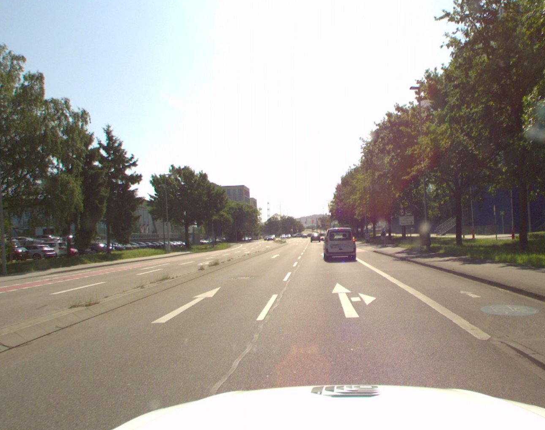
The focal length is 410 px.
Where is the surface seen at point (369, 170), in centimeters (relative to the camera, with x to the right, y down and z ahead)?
(1422, -639, 5785)

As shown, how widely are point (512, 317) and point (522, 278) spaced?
4204mm

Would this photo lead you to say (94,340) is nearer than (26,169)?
Yes

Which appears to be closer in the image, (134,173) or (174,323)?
(174,323)

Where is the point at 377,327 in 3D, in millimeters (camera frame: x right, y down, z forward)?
(1682, 1753, 6215)

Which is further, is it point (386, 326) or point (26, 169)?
point (26, 169)

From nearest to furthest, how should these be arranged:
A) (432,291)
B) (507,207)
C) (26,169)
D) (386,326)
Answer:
(386,326)
(432,291)
(26,169)
(507,207)

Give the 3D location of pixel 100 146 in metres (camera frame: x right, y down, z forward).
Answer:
(-16.90, -6.87, 45.65)

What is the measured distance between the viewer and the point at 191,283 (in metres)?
13.7

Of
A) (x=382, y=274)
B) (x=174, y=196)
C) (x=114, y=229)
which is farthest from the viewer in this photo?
(x=174, y=196)

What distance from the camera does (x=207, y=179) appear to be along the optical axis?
248ft

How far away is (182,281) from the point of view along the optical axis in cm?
1409

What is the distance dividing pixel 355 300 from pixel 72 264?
31189mm

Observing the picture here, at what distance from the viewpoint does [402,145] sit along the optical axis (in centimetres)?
2674

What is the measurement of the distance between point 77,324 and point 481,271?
10.8m

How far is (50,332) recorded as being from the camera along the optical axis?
7.28 meters

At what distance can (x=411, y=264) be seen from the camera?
17.1m

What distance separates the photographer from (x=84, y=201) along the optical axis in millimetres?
37448

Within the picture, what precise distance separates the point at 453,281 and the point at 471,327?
18.0ft

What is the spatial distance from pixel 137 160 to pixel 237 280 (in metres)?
35.5

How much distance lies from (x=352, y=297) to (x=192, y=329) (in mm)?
3643

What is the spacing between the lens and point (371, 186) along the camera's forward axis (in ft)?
163

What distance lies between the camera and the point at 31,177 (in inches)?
1172
